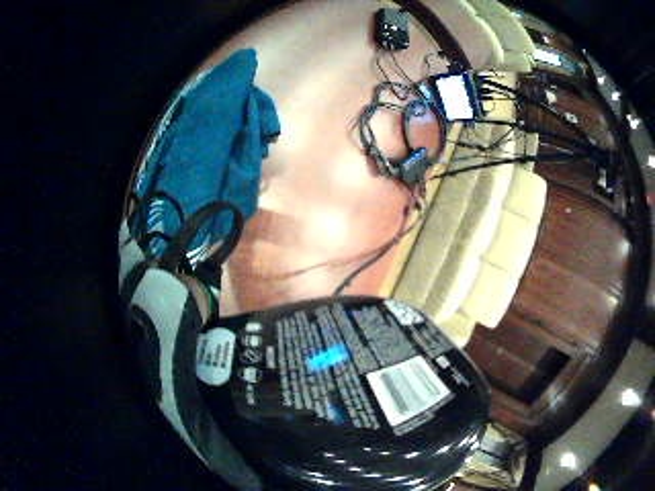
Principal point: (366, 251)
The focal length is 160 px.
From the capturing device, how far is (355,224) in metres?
0.28

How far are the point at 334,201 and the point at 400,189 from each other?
0.495 feet

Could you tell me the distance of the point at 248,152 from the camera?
0.411 ft

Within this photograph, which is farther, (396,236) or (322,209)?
(396,236)

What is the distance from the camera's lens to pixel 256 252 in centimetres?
19.8

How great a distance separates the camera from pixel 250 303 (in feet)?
0.71

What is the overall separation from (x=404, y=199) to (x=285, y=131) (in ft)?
0.86

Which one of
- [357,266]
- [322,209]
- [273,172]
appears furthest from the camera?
[357,266]

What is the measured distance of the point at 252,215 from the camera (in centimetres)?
17.6

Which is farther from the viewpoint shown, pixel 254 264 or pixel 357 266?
pixel 357 266

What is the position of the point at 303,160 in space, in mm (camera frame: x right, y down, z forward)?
(-89, -129, 190)

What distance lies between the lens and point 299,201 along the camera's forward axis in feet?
0.69

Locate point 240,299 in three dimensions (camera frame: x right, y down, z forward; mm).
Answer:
(-208, 81, 202)

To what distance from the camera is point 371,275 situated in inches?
14.11

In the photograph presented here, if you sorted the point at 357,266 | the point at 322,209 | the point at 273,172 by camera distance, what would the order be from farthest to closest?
the point at 357,266, the point at 322,209, the point at 273,172

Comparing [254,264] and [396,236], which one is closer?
[254,264]

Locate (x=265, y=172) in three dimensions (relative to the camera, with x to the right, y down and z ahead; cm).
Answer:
(-13.4, -10.4, 16.7)

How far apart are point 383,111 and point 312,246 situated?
28.2 cm

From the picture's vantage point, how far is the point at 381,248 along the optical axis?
347mm

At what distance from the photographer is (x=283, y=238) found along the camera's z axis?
217 millimetres

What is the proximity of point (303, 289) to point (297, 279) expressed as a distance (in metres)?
0.03

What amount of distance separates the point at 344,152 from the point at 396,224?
18.8 cm

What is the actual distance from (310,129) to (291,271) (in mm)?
222
